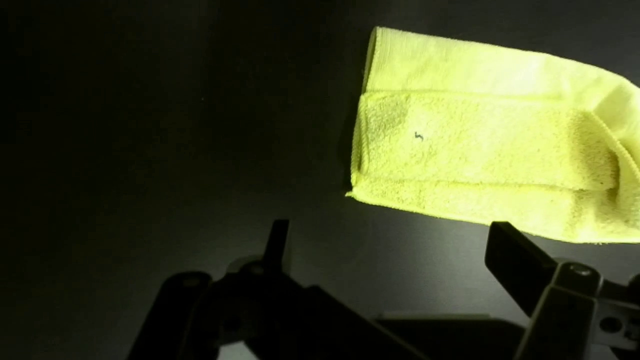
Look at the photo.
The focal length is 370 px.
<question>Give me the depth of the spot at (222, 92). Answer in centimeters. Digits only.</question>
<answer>27.6</answer>
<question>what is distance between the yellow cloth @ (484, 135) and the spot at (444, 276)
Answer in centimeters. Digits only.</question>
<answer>12.2</answer>
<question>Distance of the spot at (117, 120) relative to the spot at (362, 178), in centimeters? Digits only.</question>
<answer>18.8</answer>
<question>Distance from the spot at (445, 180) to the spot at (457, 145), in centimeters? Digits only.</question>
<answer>2.8</answer>
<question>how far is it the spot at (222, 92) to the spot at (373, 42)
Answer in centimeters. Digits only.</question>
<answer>12.0</answer>
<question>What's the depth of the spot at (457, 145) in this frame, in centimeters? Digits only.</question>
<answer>28.6</answer>
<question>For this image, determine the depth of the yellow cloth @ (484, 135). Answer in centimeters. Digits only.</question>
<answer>28.7</answer>
